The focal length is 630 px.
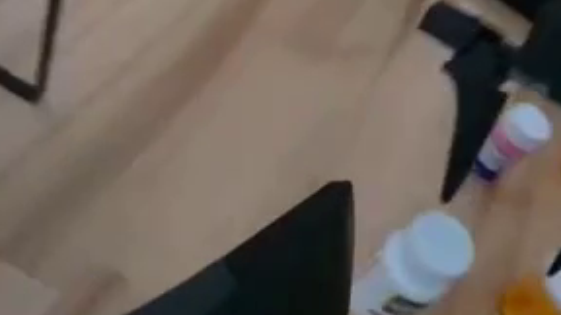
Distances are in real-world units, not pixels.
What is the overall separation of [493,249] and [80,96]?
337 millimetres

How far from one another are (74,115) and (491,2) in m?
0.491

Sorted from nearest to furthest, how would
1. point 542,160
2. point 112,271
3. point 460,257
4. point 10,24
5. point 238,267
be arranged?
point 238,267, point 460,257, point 112,271, point 10,24, point 542,160

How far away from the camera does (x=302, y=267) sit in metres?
0.076

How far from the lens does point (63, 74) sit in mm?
468

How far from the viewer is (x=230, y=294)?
69 mm

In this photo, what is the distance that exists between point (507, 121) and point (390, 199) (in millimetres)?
117

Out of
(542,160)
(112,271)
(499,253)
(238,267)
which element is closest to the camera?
(238,267)

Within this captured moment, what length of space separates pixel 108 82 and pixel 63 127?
0.156 feet

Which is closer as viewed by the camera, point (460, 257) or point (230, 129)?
point (460, 257)

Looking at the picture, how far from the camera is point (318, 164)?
501 millimetres

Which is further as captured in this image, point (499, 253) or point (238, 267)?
point (499, 253)

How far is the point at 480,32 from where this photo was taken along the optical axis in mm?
310

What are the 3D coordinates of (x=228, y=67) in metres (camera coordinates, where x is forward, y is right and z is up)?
(0.522, -0.039, 0.073)

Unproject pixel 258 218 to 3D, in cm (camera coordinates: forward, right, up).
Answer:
(45.9, -1.3, -4.2)

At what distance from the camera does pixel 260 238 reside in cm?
8.5

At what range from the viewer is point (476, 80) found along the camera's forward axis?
0.312m

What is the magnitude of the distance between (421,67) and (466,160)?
0.287m

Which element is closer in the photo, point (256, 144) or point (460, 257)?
point (460, 257)

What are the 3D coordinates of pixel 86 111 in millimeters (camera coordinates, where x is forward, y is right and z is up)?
(460, -127, 32)

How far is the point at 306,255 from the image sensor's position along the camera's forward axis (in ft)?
0.256

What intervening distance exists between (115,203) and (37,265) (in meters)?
0.057

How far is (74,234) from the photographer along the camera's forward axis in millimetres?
414
